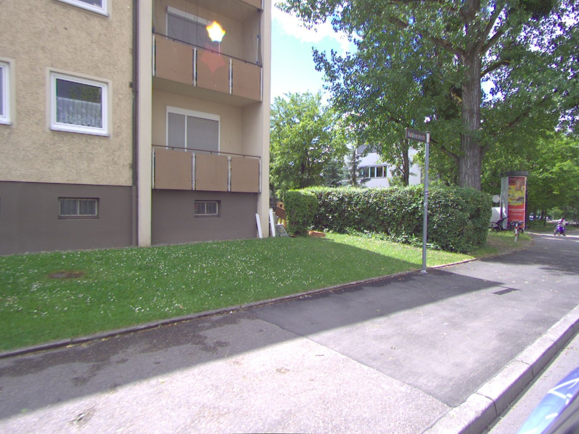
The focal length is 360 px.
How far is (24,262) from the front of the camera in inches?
237

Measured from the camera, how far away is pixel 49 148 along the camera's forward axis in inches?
300

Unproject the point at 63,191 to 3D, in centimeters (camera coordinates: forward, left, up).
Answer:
(786, 511, 56)

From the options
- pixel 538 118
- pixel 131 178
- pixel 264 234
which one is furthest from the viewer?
pixel 538 118

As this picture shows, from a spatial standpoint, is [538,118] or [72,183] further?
[538,118]

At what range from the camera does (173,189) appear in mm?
9524

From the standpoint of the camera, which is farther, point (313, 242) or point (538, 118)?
point (538, 118)

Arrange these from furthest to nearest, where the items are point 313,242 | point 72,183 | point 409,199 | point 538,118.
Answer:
point 538,118, point 409,199, point 313,242, point 72,183

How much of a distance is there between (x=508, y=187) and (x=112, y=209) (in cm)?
2551

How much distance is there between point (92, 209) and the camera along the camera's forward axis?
27.5 ft

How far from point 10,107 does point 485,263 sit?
11.8m

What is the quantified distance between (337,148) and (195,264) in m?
28.3

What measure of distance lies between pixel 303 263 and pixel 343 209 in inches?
293

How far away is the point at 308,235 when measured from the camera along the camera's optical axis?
12152 mm

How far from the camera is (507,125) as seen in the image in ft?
50.3

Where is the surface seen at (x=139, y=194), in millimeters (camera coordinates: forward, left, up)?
(8847, 3776, 558)

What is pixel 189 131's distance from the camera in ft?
35.6

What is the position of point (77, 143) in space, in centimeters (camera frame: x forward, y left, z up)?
(801, 486, 163)

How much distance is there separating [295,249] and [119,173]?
184 inches

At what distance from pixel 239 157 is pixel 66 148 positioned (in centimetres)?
449

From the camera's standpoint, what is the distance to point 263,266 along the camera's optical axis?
7050 mm

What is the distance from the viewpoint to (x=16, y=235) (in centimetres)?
732

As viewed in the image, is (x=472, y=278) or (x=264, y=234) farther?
(x=264, y=234)
